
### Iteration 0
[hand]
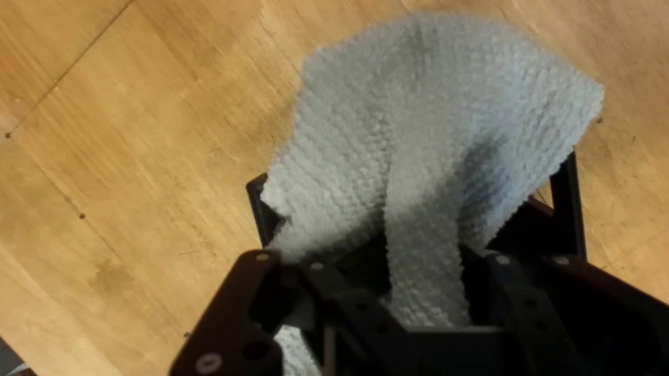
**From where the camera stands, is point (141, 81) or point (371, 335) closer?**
point (371, 335)

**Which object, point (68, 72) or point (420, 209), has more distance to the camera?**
point (68, 72)

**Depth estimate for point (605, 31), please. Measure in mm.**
~258mm


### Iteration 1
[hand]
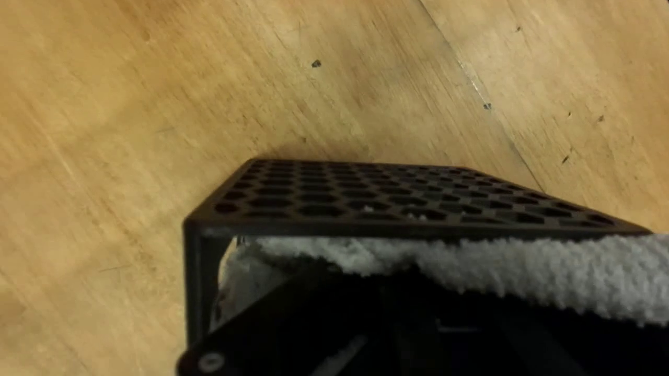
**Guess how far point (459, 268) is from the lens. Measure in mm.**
~101mm

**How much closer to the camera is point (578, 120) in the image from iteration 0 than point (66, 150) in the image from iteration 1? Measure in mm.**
93mm

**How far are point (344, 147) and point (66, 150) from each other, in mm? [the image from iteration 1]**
~167mm


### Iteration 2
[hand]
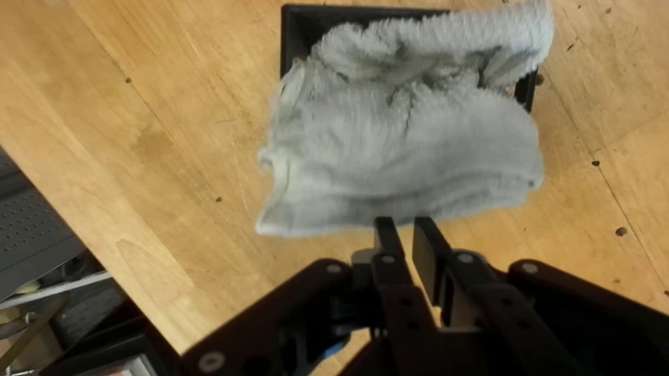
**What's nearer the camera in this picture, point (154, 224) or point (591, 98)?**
point (591, 98)


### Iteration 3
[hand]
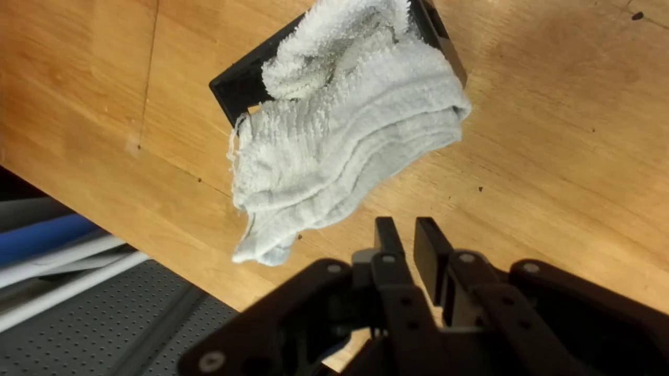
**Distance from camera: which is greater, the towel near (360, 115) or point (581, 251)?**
point (581, 251)

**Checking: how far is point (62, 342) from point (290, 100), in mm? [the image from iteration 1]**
~206mm

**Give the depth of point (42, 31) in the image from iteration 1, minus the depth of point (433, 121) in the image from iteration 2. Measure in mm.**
54mm

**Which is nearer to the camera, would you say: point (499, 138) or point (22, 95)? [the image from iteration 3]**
point (499, 138)

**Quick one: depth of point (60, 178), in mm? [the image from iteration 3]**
~524mm

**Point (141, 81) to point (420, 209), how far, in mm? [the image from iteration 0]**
~260mm

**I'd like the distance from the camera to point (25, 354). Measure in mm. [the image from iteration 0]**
~360mm

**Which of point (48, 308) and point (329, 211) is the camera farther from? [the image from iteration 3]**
point (48, 308)

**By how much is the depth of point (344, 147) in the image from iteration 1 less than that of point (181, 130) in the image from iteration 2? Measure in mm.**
114mm

